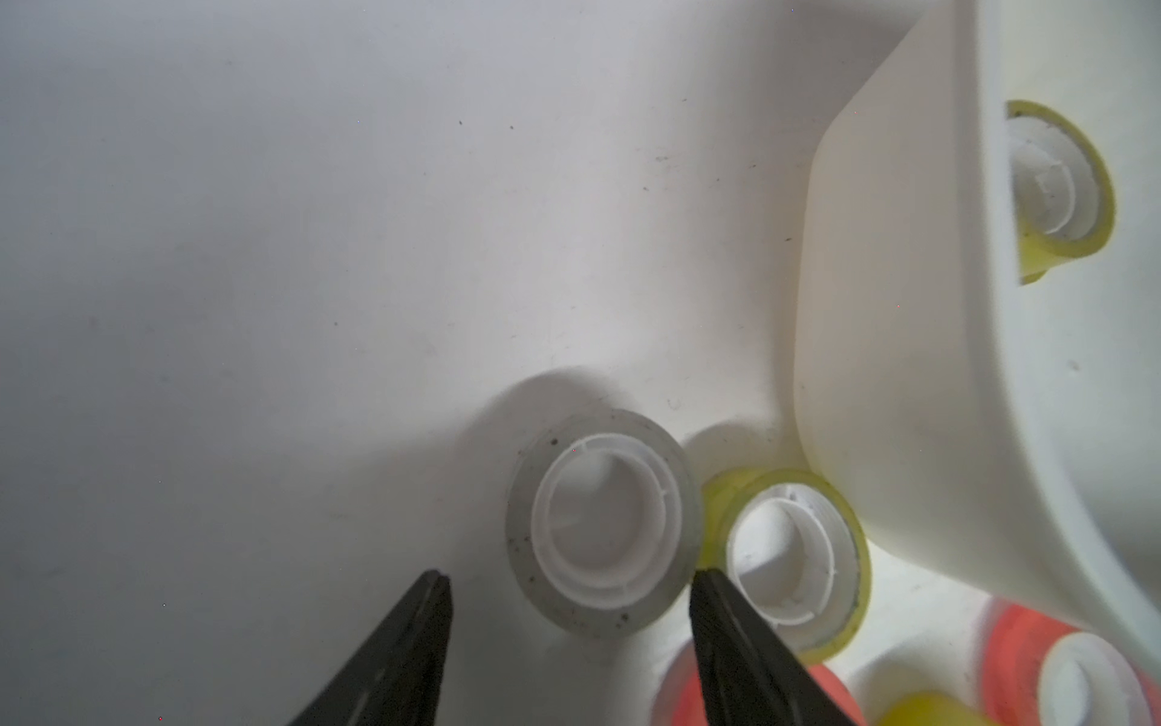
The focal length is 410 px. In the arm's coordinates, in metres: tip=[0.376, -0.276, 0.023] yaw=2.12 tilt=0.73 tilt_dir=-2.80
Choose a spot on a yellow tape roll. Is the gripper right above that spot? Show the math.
Yellow tape roll: pixel (808, 591)
Spot straight below the gripper: (574, 585)
Gap right in the image: about 0.064 m
Gap up in the image: about -0.005 m
Image right, in the arm's axes = (cos(yaw), sin(yaw)) = (cos(2.12), sin(2.12)) = (-0.522, 0.853)
Image up, in the arm's axes = (-sin(yaw), cos(yaw)) = (-0.853, -0.522)
Move = gap right * image right + gap up * image up = 0.064 * (-0.522, 0.853) + (-0.005) * (-0.853, -0.522) = (-0.029, 0.057) m
New position = tip + move = (0.376, -0.276) + (-0.029, 0.057) = (0.347, -0.219) m
Length of the move = sqrt((-0.029)^2 + 0.057^2) = 0.064 m
Lined up (within 0.02 m)? 0.064 >= 0.02, so no
